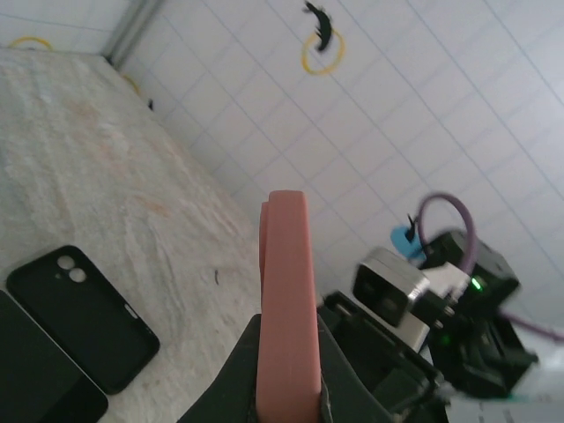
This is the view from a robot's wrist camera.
Operator: Not the length, the width: how wide is the black phone case at pixel column 89, row 319, in inches?
Robot: approximately 2.9 inches
Operator: What's the distance to the black phone case at pixel column 89, row 319 from the camera position, in inches?
Robot: approximately 13.3 inches
Operator: I need the length of the black phone case at pixel column 89, row 319. I need it in inches.
Robot: approximately 5.9 inches
